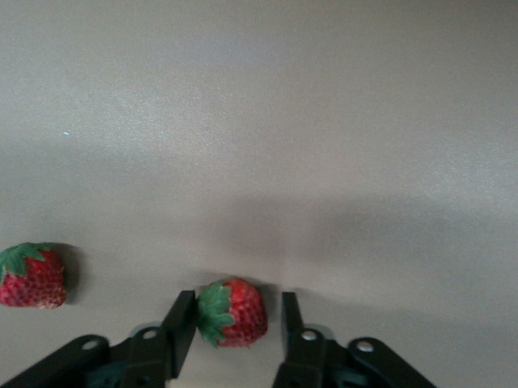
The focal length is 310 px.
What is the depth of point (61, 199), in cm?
16.4
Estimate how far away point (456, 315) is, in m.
0.16
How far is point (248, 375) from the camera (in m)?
0.17
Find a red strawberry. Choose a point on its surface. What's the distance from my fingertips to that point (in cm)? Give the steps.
Where the fingertips would meet: pixel (240, 309), depth ≈ 16.4 cm
Red strawberry: pixel (31, 268), depth ≈ 14.5 cm
Forward = object depth − fingertip depth = 14.5 − 16.4 = -1.9 cm
Right of the fingertips ≈ -9.7 cm
Down from the fingertips ≈ -2.5 cm
Distance = √(forward² + right² + down²) = √((-1.9)² + (-9.7)² + (-2.5)²) = 10.2 cm
